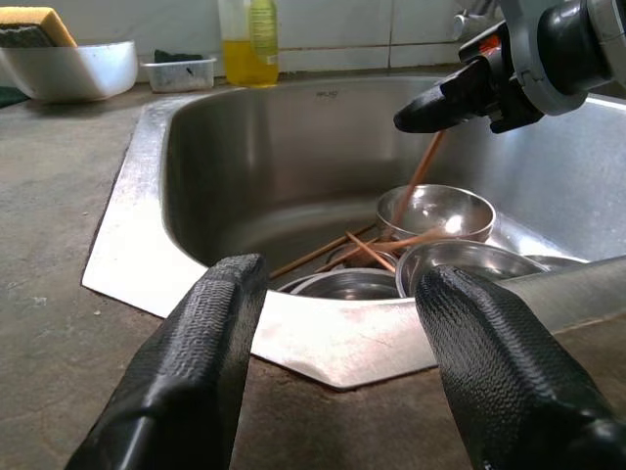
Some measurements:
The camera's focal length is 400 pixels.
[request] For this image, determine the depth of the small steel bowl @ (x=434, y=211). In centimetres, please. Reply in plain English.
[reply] The scene depth at the small steel bowl @ (x=434, y=211) is 55.2 cm.
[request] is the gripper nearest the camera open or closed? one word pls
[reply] Open
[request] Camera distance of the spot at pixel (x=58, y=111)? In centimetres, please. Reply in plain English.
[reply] The spot at pixel (x=58, y=111) lies at roughly 40.5 cm from the camera.
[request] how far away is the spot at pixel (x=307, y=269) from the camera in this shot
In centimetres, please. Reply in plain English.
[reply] The scene depth at the spot at pixel (x=307, y=269) is 50.7 cm.
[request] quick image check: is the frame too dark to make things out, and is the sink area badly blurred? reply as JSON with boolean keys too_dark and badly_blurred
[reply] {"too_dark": false, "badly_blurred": false}
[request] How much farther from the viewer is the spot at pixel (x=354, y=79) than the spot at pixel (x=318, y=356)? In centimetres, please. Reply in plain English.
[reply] Measured from the camera, the spot at pixel (x=354, y=79) sits behind the spot at pixel (x=318, y=356) by 44.3 cm.
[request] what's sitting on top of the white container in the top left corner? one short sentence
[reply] It's a yellow sponge with a dark scrubbing side.
